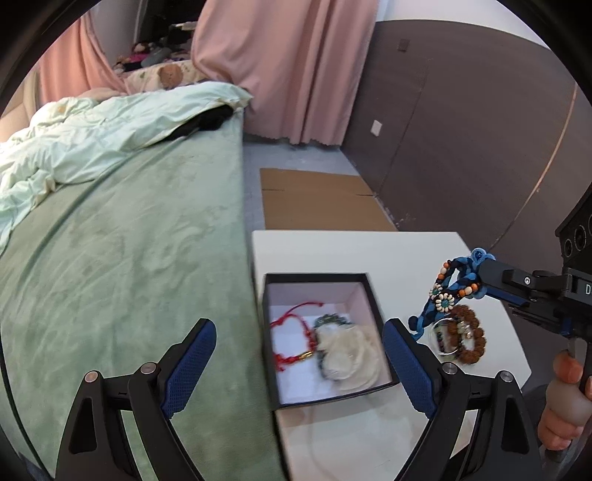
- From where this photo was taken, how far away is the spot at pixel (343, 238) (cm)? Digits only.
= 34.1
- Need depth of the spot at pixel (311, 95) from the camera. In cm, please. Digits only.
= 125.6
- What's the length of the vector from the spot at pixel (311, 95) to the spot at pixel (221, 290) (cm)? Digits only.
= 152.3
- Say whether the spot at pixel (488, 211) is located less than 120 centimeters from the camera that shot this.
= yes
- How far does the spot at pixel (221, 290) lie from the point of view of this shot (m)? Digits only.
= 0.249
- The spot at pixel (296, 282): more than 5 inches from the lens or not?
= yes
